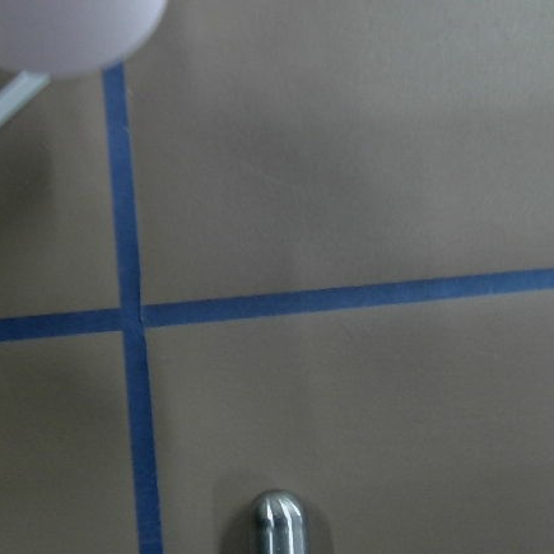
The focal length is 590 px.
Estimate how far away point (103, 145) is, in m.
0.260
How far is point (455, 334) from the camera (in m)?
0.264
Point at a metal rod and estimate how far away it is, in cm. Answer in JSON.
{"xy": [280, 521], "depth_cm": 23.3}
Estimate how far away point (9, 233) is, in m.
0.253
